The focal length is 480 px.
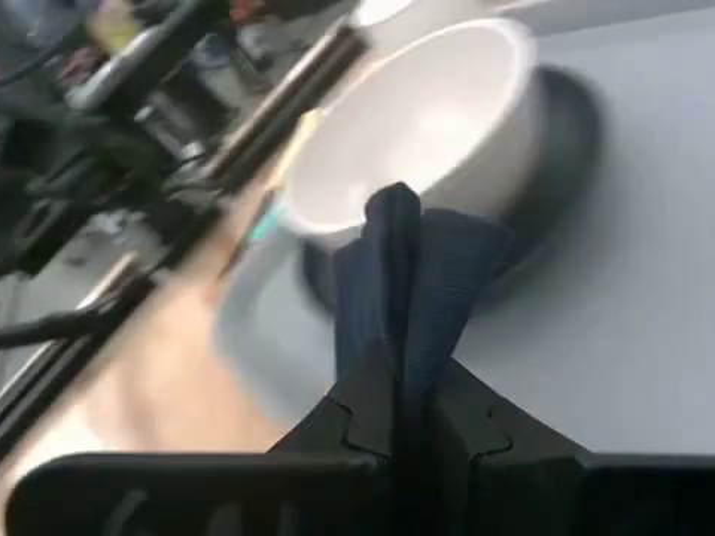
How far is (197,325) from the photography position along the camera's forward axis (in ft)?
1.377

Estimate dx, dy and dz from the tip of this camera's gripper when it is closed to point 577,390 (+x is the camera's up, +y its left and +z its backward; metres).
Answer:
(-0.030, -0.079, -0.084)

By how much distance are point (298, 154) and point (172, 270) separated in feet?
0.962

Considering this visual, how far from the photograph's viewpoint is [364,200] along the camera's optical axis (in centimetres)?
30.3

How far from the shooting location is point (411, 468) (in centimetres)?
7.8

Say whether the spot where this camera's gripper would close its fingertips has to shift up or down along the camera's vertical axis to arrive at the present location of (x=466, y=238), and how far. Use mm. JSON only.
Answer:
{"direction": "up", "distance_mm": 25}

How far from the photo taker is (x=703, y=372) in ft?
0.559

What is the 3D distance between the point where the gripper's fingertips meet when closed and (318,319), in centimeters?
21.7

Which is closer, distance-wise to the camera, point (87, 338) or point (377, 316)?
point (377, 316)

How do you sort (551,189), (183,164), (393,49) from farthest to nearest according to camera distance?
(183,164) → (393,49) → (551,189)

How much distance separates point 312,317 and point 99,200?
31.3 cm

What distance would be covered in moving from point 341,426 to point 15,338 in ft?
1.766

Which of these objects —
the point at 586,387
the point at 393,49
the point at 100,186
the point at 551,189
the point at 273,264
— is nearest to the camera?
the point at 586,387

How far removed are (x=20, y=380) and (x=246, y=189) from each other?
1.174 feet

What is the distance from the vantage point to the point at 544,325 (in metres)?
0.219

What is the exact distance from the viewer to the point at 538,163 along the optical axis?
0.240 m

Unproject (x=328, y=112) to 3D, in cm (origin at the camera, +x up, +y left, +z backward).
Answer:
(10.1, 1.9, -31.4)

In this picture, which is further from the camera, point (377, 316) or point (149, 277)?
point (149, 277)

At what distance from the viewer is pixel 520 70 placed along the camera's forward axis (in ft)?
0.689

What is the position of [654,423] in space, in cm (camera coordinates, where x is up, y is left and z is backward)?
(-5.5, -10.4, -17.0)

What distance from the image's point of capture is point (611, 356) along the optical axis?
0.634 feet

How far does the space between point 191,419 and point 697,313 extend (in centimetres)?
30.8

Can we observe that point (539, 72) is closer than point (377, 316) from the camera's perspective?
No

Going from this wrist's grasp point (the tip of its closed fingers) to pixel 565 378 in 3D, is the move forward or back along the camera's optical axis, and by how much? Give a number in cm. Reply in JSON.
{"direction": "forward", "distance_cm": 8.9}

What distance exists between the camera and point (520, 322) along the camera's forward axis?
0.747 feet

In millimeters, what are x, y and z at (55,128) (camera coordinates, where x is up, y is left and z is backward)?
(86, 186, -294)

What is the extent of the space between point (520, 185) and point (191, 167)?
461 millimetres
